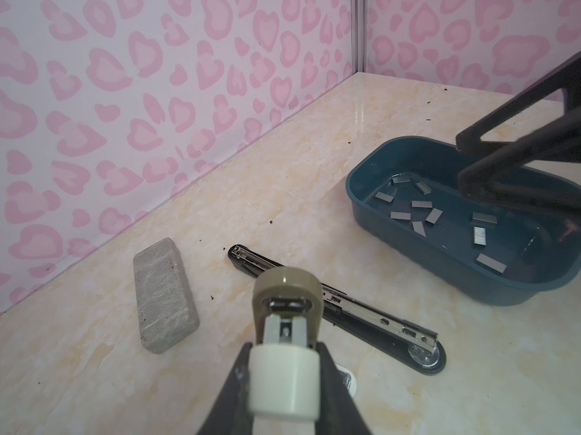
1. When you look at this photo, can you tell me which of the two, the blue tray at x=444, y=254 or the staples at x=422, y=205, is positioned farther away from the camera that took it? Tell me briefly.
My answer is the staples.
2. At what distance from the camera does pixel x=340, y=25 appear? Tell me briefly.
678 millimetres from the camera.
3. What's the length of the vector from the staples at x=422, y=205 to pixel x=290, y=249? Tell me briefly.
209 millimetres
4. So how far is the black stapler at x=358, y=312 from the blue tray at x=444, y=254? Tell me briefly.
107 millimetres or so.
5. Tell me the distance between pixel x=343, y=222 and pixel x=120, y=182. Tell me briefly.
My estimate is 449 millimetres.
